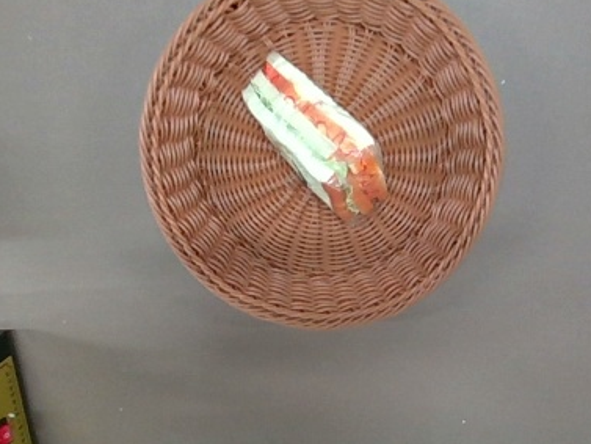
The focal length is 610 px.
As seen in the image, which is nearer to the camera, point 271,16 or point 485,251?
point 271,16

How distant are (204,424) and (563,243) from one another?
1.292 ft

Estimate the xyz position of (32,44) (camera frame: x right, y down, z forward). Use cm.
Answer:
(-22.6, -15.1, 55.4)

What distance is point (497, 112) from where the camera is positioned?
1.592ft

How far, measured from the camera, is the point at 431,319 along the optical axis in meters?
0.574

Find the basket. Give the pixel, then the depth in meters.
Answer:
(213, 170), 0.550 meters

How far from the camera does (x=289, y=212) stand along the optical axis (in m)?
0.550

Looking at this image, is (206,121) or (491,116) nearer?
(491,116)

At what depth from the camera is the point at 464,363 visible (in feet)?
1.900

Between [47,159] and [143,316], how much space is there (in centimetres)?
16.7

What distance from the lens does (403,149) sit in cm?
53.7

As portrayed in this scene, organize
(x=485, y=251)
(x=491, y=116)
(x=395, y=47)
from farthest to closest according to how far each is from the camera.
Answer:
(x=485, y=251), (x=395, y=47), (x=491, y=116)

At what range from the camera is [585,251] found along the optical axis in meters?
0.553

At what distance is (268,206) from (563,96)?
0.275m

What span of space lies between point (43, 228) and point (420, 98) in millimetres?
365

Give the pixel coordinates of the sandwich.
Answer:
[319, 132]

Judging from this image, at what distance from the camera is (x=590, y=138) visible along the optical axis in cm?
53.5

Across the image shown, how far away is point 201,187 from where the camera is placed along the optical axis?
1.807 feet

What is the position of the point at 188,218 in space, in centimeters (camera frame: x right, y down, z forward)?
(-9.1, -0.2, 53.1)
